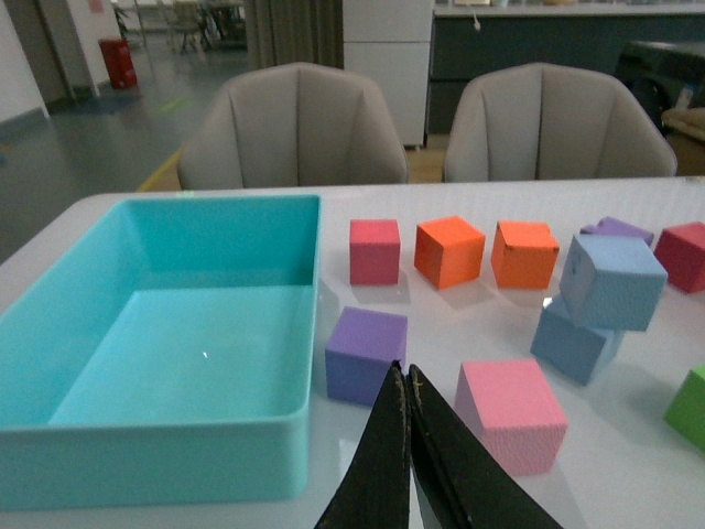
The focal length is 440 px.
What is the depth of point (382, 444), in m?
0.073
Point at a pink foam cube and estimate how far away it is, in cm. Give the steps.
Pixel: (510, 413)
Opposite edges: (481, 360), (542, 472)
Size in the image = sqrt((542 - 481)**2 + (472 - 360)**2) = 128 px
Physical size ~ 9.0 cm
Distance from the camera = focal length * physical size / size in the image = 440 * 9.0 / 128 = 30.9 cm
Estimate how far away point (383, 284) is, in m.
0.536
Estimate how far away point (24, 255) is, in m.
0.600
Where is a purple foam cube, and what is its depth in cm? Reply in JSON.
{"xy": [364, 353], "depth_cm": 34.9}
